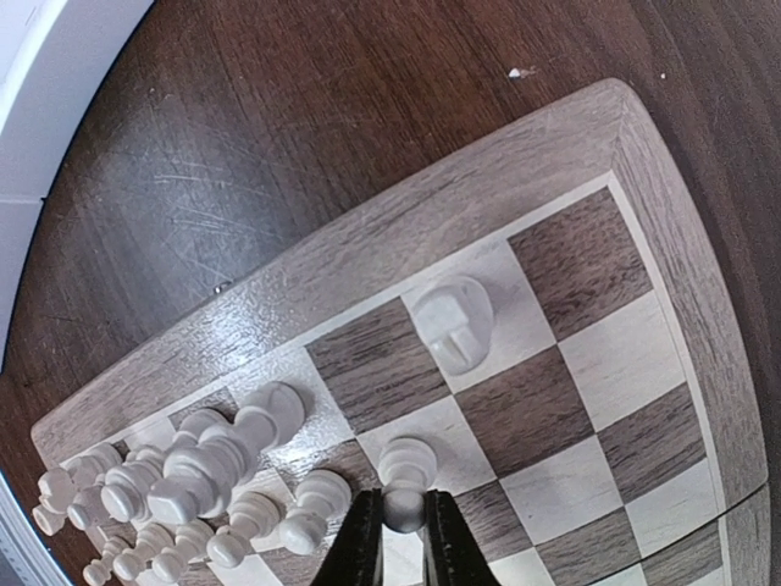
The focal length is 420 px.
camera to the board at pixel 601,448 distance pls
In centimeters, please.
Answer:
10.1 centimeters.
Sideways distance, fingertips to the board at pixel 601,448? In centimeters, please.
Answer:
Right by 5.6 centimeters.
